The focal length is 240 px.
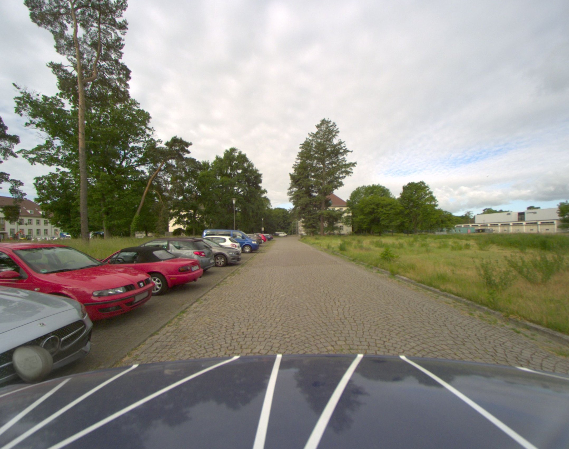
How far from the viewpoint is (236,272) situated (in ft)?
34.8

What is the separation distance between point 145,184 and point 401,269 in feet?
174

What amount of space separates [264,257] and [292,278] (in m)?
8.04

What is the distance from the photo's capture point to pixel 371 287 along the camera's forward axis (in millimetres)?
7349

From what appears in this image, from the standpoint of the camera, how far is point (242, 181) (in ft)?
233

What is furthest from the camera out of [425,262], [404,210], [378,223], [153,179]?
[378,223]

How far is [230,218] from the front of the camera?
66604mm

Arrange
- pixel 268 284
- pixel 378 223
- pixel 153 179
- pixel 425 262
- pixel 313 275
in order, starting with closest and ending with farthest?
pixel 268 284 → pixel 313 275 → pixel 425 262 → pixel 153 179 → pixel 378 223

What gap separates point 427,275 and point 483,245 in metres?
16.0

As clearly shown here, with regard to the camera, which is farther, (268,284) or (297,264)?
(297,264)

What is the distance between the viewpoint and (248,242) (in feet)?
64.4

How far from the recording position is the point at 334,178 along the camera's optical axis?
5653 centimetres

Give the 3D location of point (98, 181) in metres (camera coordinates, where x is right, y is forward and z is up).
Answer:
(-29.46, 37.61, 6.74)

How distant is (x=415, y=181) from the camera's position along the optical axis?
1935 inches

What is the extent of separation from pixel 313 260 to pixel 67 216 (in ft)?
227

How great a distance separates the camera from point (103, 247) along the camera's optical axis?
14.2m

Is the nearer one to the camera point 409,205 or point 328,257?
point 328,257

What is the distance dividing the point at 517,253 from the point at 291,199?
177 feet

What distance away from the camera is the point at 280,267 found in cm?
1138

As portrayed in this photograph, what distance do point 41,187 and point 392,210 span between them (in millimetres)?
78690

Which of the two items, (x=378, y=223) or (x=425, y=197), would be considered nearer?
(x=425, y=197)

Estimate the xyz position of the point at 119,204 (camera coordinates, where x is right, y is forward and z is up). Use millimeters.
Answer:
(-29308, 42134, 3480)

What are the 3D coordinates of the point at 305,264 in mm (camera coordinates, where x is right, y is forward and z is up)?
(1057, 12391, -2099)
